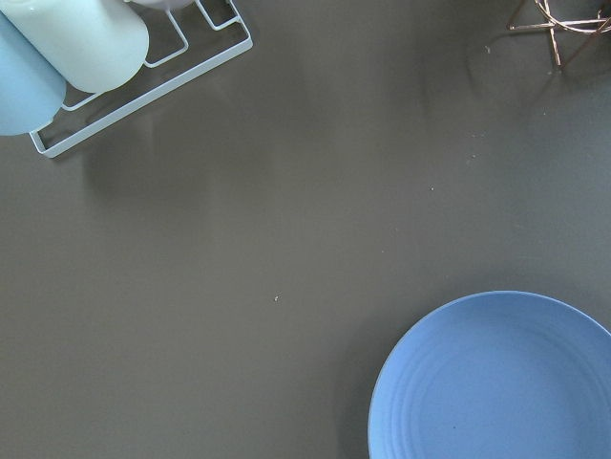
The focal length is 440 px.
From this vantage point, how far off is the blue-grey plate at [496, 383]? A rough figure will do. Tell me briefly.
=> The blue-grey plate at [496, 383] has a depth from the camera of 0.37 m.
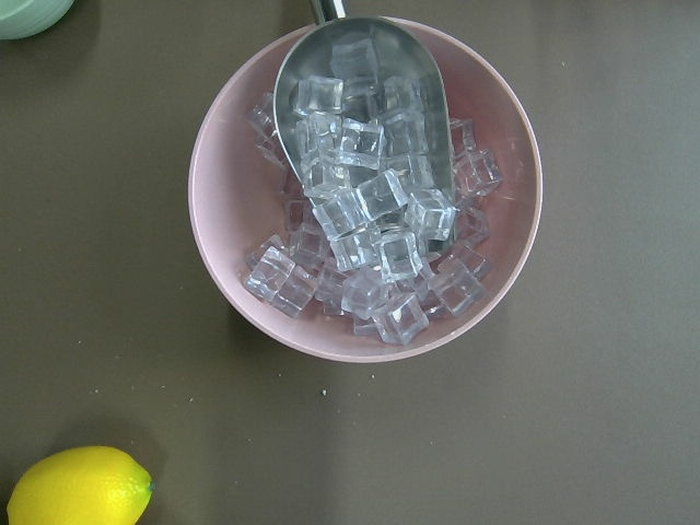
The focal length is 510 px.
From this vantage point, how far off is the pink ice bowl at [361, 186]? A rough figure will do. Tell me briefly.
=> The pink ice bowl at [361, 186] has a depth from the camera of 0.29 m.
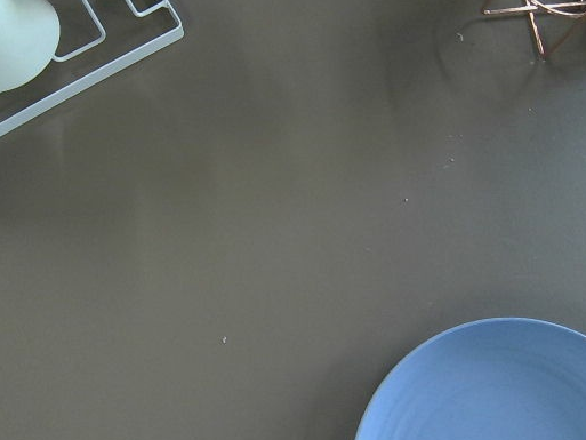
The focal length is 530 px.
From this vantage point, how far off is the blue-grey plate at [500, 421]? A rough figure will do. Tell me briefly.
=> The blue-grey plate at [500, 421] has a depth from the camera of 0.38 m.
